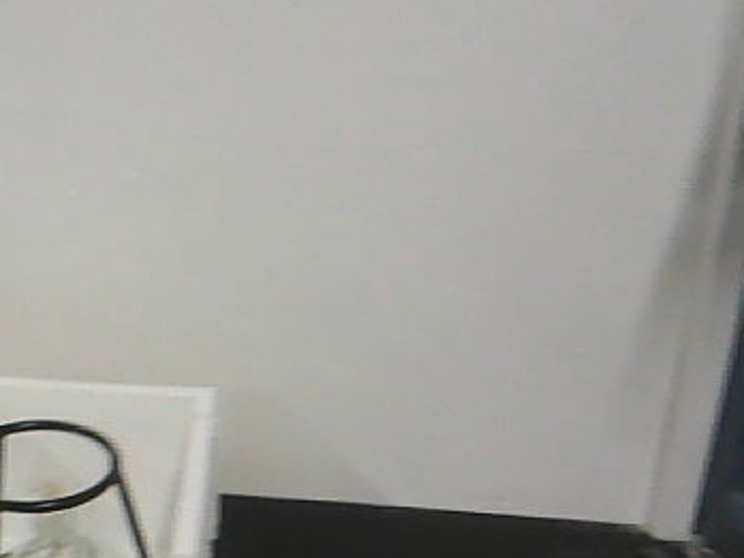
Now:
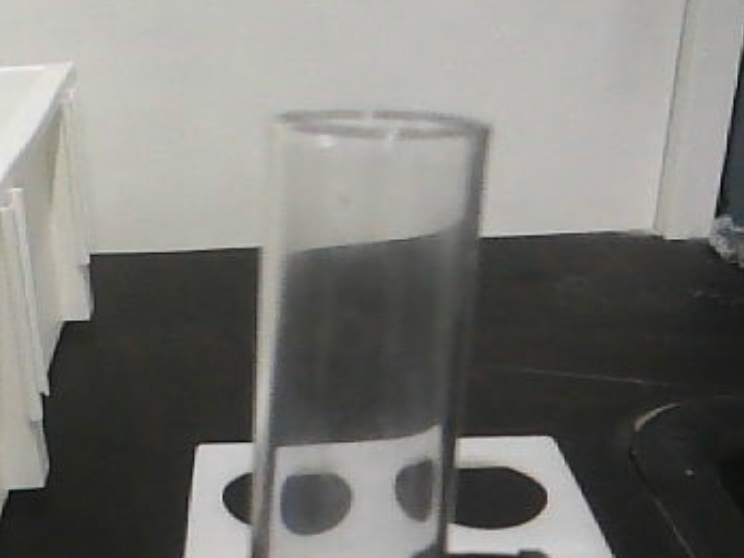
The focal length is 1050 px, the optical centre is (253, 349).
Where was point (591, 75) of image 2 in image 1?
[602, 413]
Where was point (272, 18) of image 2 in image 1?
[364, 349]
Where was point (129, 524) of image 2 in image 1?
out of view
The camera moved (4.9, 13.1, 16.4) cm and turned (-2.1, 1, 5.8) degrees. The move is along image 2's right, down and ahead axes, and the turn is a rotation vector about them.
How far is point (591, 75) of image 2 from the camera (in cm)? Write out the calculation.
Same point in image 1: (602, 413)
Lens distortion: small
Without the rotation = (602, 413) rotated by (2.1, -1, -5.8) degrees = (584, 340)
Shift in y = 340 - 75 = 265 px
Pixels from centre = 340 - 349 = -9 px
Depth = (focal length × move down - pixels from centre × move ahead) / shift = (1050 × 13.1 - (-9) × 16.4) / 265 = (13755 - (-147.6)) / 265 = 13902.6 / 265 = 52.5 cm
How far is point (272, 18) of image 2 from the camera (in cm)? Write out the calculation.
Same point in image 1: (364, 349)
Lens distortion: small
Without the rotation = (364, 349) rotated by (2.1, -1, -5.8) degrees = (343, 300)
Shift in y = 300 - 18 = 282 px
Pixels from centre = 300 - 349 = -49 px
Depth = (focal length × move down - pixels from centre × move ahead) / shift = (1050 × 13.1 - (-49) × 16.4) / 282 = (13755 - (-803.6)) / 282 = 14558.6 / 282 = 51.6 cm
